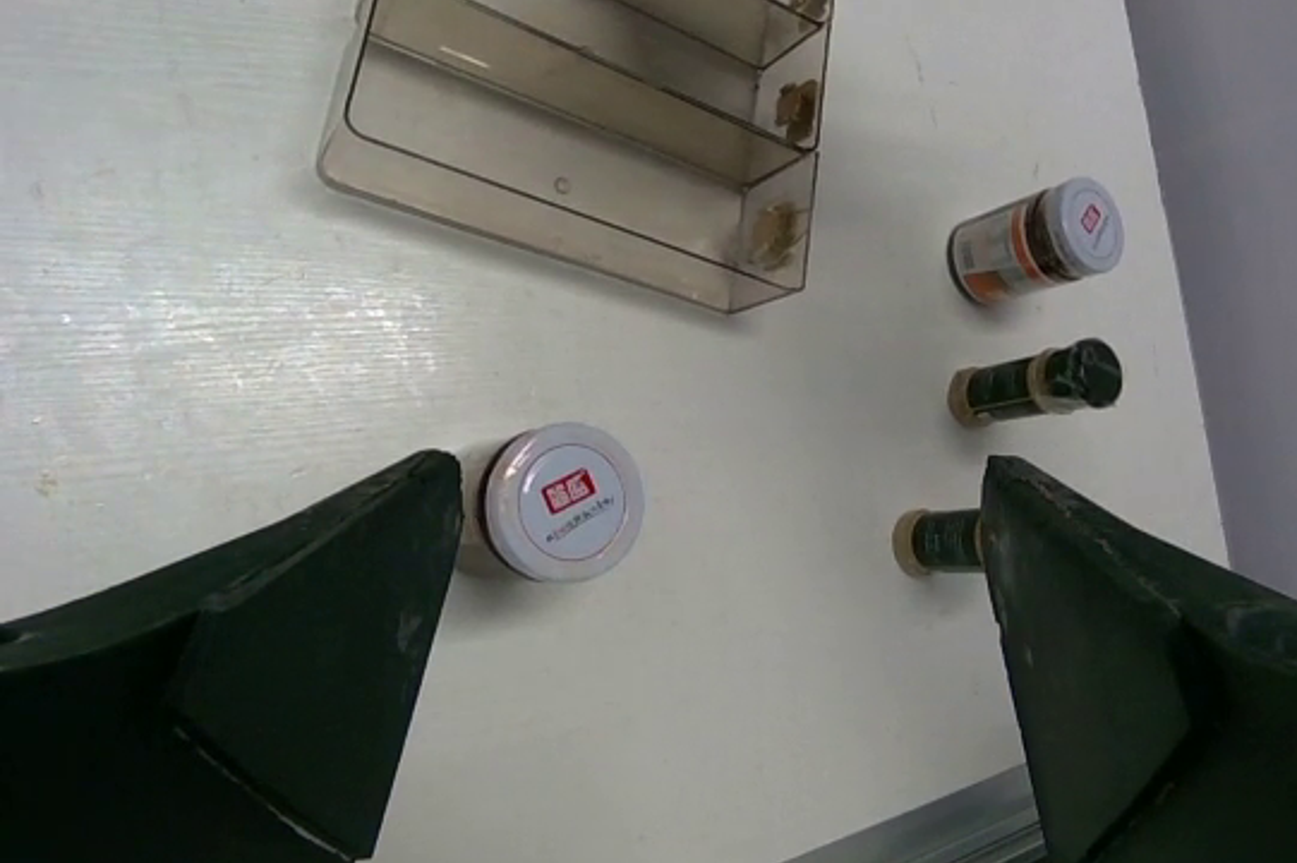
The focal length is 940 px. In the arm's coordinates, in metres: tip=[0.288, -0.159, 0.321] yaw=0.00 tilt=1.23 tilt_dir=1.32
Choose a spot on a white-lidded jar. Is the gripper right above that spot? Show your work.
White-lidded jar: pixel (552, 497)
Going straight down, the gripper lands at: (310, 563)
Gap right in the picture ≈ 0.064 m
Gap up in the picture ≈ 0.023 m
Picture right, in the arm's axes = (cos(yaw), sin(yaw)) = (cos(0.00), sin(0.00)) = (1.000, 0.000)
Picture up, in the arm's axes = (-sin(yaw), cos(yaw)) = (0.000, 1.000)
Move = gap right · picture right + gap up · picture up = 0.064 · (1.000, 0.000) + 0.023 · (0.000, 1.000) = (0.064, 0.023) m
New position = tip + move = (0.288, -0.159) + (0.064, 0.023) = (0.352, -0.136) m
Length of the move = √(0.064² + 0.023²) = 0.068 m
Lined up (within 0.02 m)? 0.068 ≥ 0.02, so no
